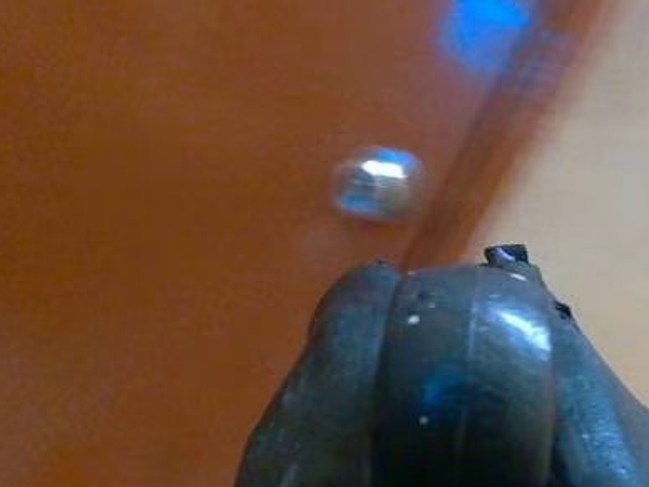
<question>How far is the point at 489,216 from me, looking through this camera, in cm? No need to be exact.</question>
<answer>It's about 51 cm away.</answer>
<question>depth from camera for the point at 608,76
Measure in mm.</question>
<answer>The point at 608,76 sits about 480 mm away.</answer>
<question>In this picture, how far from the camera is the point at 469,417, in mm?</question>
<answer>I'd say 56 mm.</answer>
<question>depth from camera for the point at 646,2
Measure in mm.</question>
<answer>About 463 mm from the camera.</answer>
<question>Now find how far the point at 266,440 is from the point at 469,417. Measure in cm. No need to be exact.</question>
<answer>Around 2 cm.</answer>
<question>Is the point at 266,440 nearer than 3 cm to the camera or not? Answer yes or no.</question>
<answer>No</answer>
